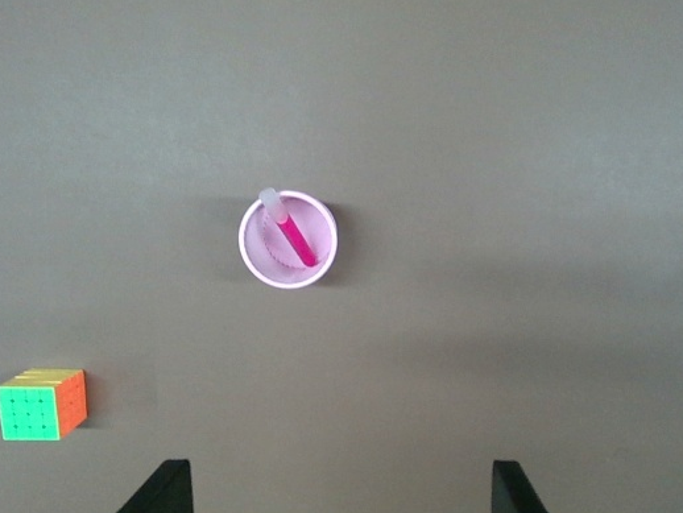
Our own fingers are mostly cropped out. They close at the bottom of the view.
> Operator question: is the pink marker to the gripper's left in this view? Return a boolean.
true
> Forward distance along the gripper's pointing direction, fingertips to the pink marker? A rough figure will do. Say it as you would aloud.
thirty-three centimetres
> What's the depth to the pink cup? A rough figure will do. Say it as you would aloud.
fifty-two centimetres
